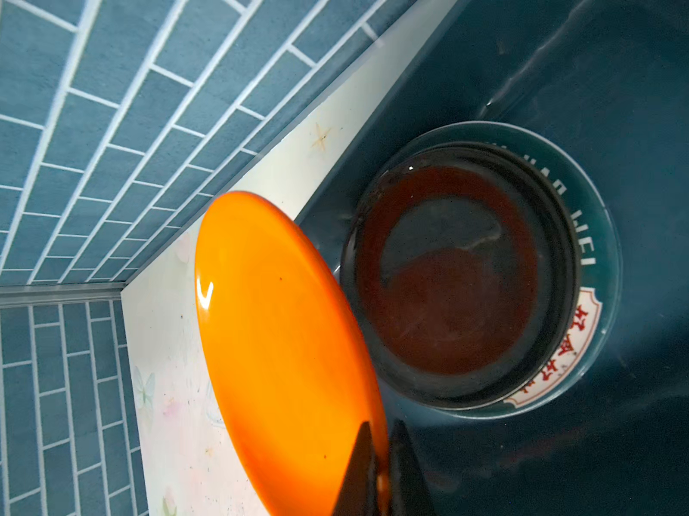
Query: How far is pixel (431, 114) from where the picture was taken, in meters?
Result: 0.205 meters
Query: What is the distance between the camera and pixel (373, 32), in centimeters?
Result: 30.5 centimeters
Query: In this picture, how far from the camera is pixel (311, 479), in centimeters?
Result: 13.1 centimeters
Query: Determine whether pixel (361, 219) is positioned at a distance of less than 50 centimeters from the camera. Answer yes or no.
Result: yes
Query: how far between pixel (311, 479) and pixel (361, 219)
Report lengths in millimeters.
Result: 153 millimeters
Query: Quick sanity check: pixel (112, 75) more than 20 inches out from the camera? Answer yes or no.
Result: no
